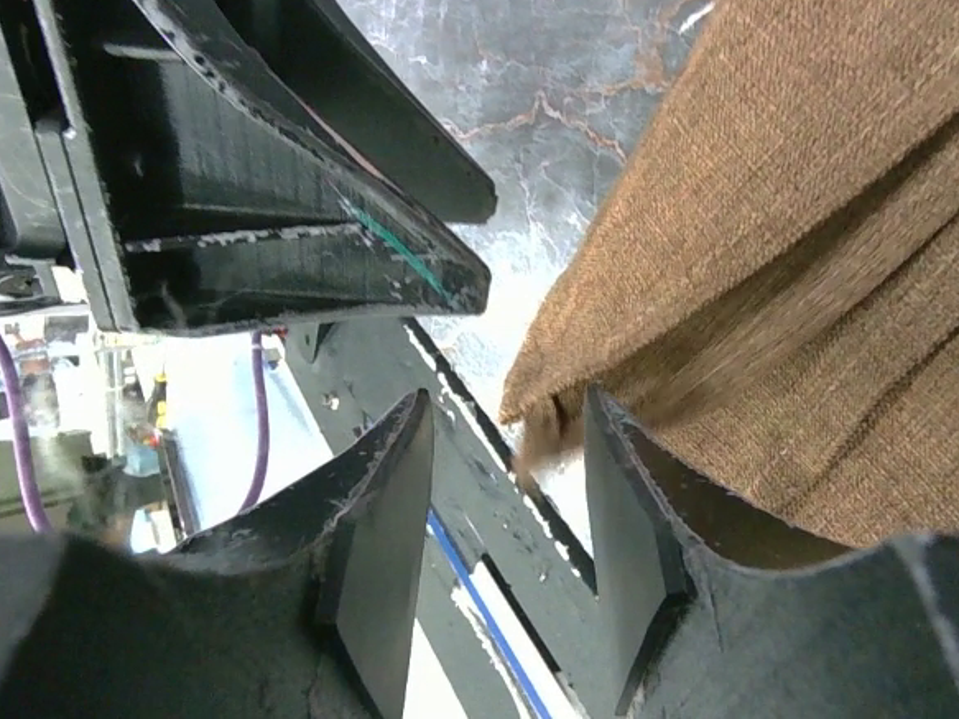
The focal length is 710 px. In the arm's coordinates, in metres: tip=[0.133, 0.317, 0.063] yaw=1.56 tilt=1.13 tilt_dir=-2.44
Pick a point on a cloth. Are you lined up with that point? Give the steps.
Cloth: pixel (884, 292)
Spot straight below the gripper: (642, 382)
Error right in the picture ≈ 0.052 m
Error up in the picture ≈ 0.025 m
Picture right, in the arm's axes = (cos(yaw), sin(yaw)) = (cos(1.56), sin(1.56)) = (0.011, 1.000)
Picture up, in the arm's axes = (-sin(yaw), cos(yaw)) = (-1.000, 0.011)
Move = error right · picture right + error up · picture up = 0.052 · (0.011, 1.000) + 0.025 · (-1.000, 0.011) = (-0.024, 0.052) m
New position = tip + move = (0.133, 0.317) + (-0.024, 0.052) = (0.109, 0.369) m
Length of the move = √((-0.024)² + 0.052²) = 0.057 m
Lined up (within 0.02 m)? 0.057 ≥ 0.02, so no
